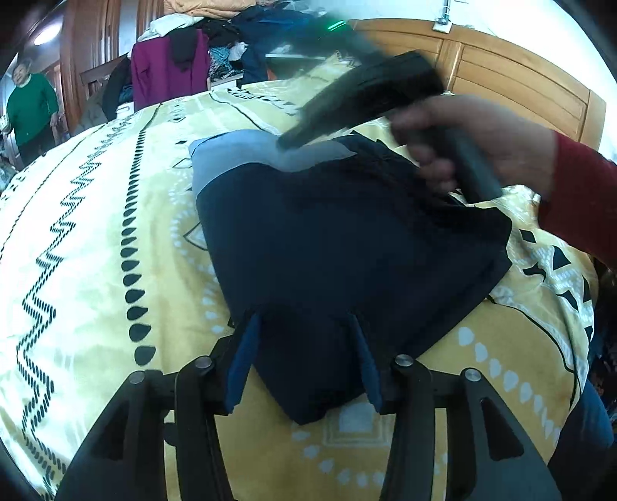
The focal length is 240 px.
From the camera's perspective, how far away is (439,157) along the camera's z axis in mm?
155

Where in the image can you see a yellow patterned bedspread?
(96, 239)

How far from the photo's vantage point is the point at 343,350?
10.9cm

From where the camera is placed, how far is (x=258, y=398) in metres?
0.12

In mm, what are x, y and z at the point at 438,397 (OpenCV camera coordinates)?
(44, 47, 61)

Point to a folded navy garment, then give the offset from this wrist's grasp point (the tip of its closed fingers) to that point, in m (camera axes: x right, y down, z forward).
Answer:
[347, 247], offset (0.026, -0.042, 0.023)

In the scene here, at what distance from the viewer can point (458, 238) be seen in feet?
0.59

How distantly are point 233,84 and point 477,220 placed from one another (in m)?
1.45

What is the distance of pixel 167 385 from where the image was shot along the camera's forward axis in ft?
0.21

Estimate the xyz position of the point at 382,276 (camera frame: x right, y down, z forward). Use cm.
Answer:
(4.6, 1.2, 14.3)

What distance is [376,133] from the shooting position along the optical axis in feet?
1.45

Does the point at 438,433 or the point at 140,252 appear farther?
the point at 140,252

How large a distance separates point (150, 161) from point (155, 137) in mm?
149

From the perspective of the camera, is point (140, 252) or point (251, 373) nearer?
point (251, 373)

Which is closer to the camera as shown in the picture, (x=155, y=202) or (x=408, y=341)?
(x=408, y=341)

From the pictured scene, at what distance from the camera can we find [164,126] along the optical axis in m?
0.45

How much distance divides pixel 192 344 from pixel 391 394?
12.5cm

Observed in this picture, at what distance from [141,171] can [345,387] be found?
1.294 ft

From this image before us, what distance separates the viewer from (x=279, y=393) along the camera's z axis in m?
0.11
